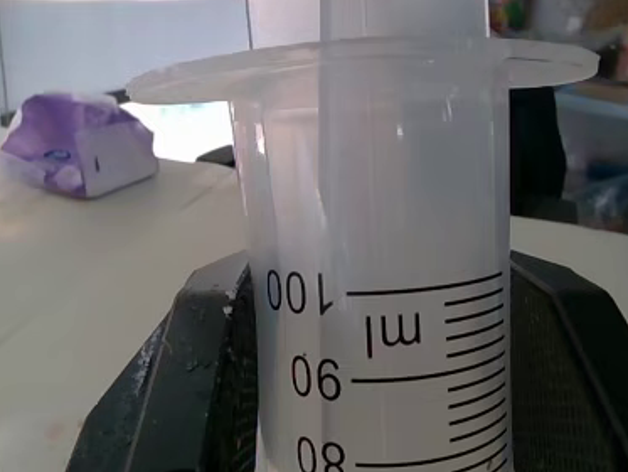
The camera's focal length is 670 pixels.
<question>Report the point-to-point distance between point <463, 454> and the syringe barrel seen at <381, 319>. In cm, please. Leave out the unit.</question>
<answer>2.1</answer>
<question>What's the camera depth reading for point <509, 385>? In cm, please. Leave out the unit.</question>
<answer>8.6</answer>
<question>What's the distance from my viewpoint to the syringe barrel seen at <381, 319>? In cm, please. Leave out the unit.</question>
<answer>7.8</answer>
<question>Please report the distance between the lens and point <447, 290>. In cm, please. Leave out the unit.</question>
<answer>7.9</answer>
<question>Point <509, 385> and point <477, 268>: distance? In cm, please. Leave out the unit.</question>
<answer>1.7</answer>
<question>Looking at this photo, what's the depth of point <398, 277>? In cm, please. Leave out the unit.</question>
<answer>7.8</answer>
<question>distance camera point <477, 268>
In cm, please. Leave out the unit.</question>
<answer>8.1</answer>
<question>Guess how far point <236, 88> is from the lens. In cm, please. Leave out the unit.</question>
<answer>8.2</answer>
